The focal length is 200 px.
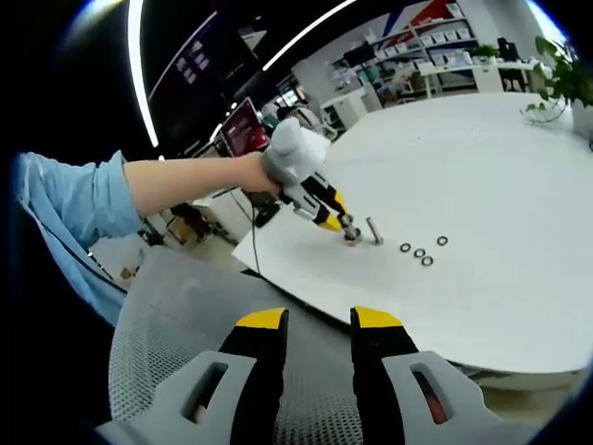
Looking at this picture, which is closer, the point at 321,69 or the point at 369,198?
the point at 369,198

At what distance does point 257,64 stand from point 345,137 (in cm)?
439.2

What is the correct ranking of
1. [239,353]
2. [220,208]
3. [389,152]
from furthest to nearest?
[220,208] → [389,152] → [239,353]

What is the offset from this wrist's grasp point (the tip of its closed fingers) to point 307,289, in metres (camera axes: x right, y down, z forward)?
(-0.016, 0.071, 0.226)

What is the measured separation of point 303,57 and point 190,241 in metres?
5.56

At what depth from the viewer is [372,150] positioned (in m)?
0.66

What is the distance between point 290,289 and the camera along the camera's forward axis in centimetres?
37.7

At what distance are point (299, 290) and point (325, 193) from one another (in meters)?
0.19

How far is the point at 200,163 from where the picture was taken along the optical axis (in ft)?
0.81

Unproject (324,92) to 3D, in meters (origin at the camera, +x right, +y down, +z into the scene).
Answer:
(0.382, -3.324, 4.208)

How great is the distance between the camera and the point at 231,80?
3.40m

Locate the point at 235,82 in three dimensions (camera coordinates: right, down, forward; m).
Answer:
(-1.728, -3.264, 3.497)

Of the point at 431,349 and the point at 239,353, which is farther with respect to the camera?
the point at 431,349

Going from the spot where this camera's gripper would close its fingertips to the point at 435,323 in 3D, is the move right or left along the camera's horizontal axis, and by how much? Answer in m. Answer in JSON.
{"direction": "right", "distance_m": 0.146}

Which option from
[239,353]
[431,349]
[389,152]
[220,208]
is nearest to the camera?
[239,353]

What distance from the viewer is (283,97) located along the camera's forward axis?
4174mm

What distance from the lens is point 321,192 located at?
1.117 ft

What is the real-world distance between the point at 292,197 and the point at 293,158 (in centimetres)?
7.0

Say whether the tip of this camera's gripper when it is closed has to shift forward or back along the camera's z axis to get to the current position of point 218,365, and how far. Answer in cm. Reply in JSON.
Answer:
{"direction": "back", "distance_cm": 7.5}

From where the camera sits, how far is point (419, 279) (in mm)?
246

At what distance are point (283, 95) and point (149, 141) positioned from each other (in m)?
3.42

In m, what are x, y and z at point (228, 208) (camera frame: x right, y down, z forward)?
(-1.057, -0.188, 2.398)

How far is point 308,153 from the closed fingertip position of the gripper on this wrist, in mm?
170

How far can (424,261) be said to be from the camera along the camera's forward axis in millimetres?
260

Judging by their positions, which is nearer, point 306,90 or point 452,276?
point 452,276

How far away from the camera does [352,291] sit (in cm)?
29.9

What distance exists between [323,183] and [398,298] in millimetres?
227
